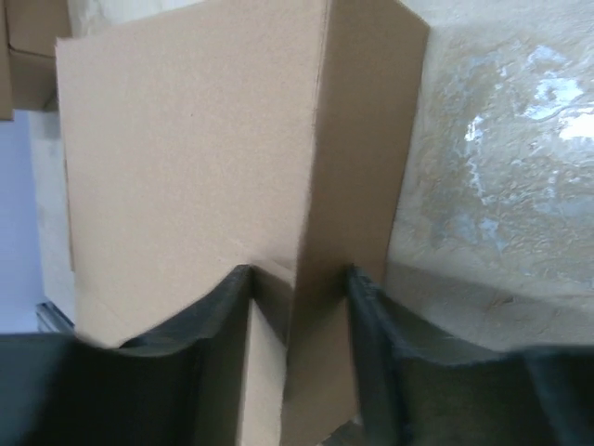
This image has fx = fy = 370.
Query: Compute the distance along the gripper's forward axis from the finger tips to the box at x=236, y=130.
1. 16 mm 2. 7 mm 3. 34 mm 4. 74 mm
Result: 3
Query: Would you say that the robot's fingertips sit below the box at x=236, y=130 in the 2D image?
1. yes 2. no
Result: 1
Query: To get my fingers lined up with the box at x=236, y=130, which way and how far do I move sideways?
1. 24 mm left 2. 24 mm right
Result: 1
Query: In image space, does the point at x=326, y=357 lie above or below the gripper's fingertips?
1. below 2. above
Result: 1
